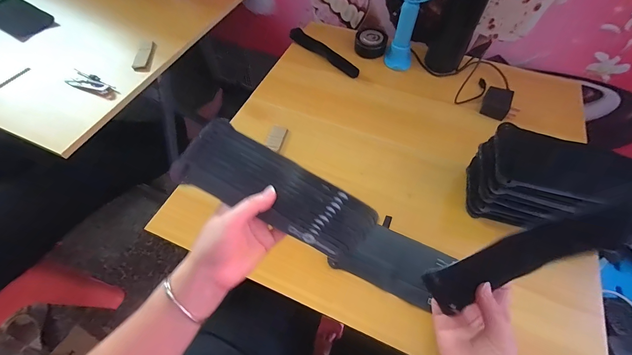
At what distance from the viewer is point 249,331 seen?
0.41 metres

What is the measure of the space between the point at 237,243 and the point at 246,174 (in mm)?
72

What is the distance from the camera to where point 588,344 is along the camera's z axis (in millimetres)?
332

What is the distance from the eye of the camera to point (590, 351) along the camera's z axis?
1.075 feet

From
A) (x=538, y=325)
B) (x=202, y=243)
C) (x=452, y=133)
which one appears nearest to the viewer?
(x=202, y=243)

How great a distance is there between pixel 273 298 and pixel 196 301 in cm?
18.2

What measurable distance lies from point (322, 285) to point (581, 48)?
746 millimetres

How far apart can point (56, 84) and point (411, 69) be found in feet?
2.67

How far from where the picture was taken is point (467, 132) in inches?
21.07

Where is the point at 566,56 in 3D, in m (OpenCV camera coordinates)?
(0.567, -0.275, 0.635)

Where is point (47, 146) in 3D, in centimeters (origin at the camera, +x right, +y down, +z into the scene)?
(-61.8, -7.0, 64.7)

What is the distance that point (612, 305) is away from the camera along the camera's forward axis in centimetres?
42.4

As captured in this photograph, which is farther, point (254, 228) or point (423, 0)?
point (423, 0)

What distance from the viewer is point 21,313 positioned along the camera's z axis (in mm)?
789

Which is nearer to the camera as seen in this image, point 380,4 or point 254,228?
point 254,228

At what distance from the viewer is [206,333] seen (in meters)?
0.40

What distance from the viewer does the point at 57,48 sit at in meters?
0.67

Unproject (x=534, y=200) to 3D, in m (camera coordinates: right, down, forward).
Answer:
(0.267, 0.028, 0.344)

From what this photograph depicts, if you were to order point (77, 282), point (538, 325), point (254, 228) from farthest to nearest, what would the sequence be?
point (77, 282) > point (538, 325) > point (254, 228)

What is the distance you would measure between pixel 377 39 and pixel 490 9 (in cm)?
24.5

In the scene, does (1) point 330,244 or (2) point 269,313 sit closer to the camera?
(1) point 330,244

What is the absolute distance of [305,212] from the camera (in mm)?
294

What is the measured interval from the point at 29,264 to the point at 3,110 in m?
0.33
